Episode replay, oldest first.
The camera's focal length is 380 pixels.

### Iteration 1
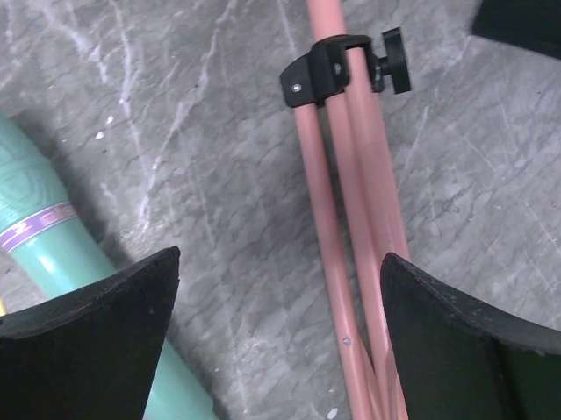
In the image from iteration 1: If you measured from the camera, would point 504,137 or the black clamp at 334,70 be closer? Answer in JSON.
{"answer": "black clamp at 334,70"}

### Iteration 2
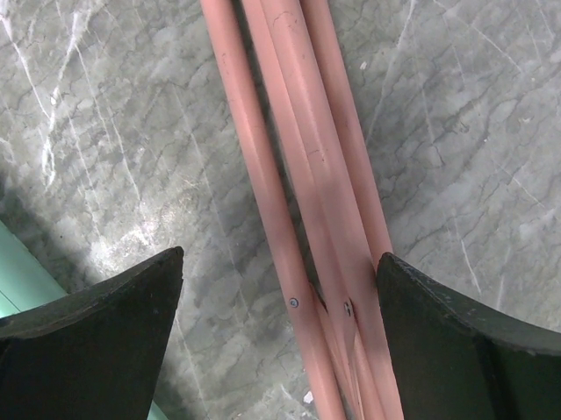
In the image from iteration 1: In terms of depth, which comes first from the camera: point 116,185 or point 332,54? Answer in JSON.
{"answer": "point 332,54"}
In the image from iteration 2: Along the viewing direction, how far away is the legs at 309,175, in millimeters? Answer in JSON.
{"answer_mm": 153}

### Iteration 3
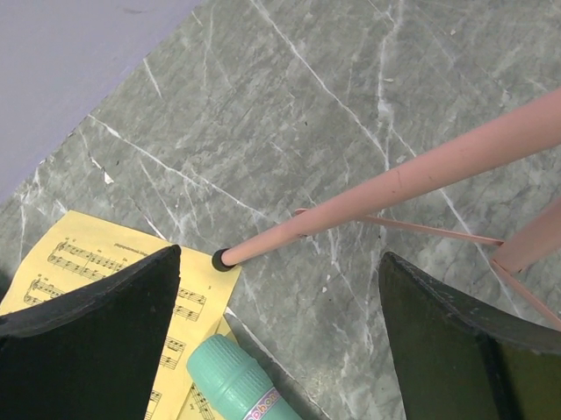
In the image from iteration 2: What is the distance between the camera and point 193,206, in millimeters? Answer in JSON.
{"answer_mm": 188}
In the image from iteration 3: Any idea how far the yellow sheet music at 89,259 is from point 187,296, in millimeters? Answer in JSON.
{"answer_mm": 109}
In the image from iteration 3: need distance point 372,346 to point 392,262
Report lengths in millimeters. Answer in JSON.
{"answer_mm": 188}
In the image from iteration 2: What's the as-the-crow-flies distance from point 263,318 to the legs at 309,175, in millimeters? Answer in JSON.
{"answer_mm": 83}
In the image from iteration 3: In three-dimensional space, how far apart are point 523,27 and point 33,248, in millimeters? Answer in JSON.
{"answer_mm": 516}
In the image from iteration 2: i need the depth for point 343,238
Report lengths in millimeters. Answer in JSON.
{"answer_mm": 150}
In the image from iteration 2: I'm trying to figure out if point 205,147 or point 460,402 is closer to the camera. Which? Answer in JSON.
{"answer": "point 460,402"}
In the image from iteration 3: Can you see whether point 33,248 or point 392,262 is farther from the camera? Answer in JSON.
{"answer": "point 33,248"}
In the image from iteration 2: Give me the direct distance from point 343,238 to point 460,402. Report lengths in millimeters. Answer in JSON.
{"answer_mm": 82}
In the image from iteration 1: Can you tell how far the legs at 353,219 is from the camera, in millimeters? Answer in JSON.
{"answer_mm": 211}
